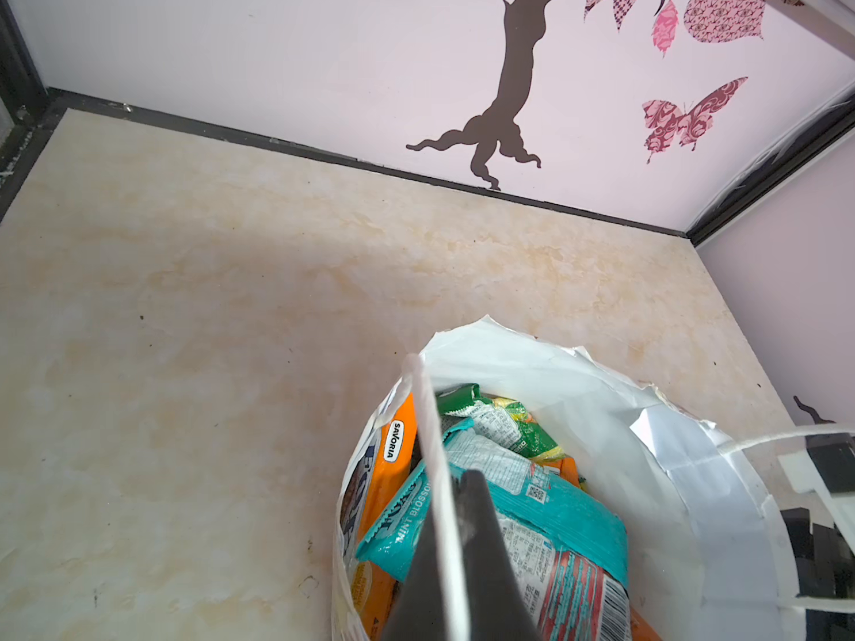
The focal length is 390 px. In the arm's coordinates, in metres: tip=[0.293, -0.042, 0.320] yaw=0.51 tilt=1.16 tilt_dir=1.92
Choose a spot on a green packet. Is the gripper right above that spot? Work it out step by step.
Green packet: at (505, 421)
Where the gripper would land: (346, 563)
Offset right in the picture ≈ 0.113 m
Offset up in the picture ≈ 0.091 m
Picture right, in the arm's axes = (cos(yaw), sin(yaw)) = (cos(0.51), sin(0.51)) = (0.873, 0.488)
Picture up, in the arm's axes = (-sin(yaw), cos(yaw)) = (-0.488, 0.873)
Move = offset right × picture right + offset up × picture up = 0.113 × (0.873, 0.488) + 0.091 × (-0.488, 0.873) = (0.054, 0.135) m
Target = tip + move = (0.293, -0.042) + (0.054, 0.135) = (0.347, 0.093) m
Distance to move = √(0.054² + 0.135²) = 0.145 m
Lined up (within 0.02 m)? 0.145 ≥ 0.02, so no
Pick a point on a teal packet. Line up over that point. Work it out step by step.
Teal packet: at (555, 507)
Where the gripper would land: (346, 563)
Offset right in the picture ≈ 0.122 m
Offset up in the picture ≈ 0.028 m
Picture right, in the arm's axes = (cos(yaw), sin(yaw)) = (cos(0.51), sin(0.51)) = (0.873, 0.488)
Picture up, in the arm's axes = (-sin(yaw), cos(yaw)) = (-0.488, 0.873)
Move = offset right × picture right + offset up × picture up = 0.122 × (0.873, 0.488) + 0.028 × (-0.488, 0.873) = (0.093, 0.084) m
Target = tip + move = (0.293, -0.042) + (0.093, 0.084) = (0.386, 0.042) m
Distance to move = √(0.093² + 0.084²) = 0.125 m
Already lined up (within 0.02 m)? 0.125 ≥ 0.02, so no
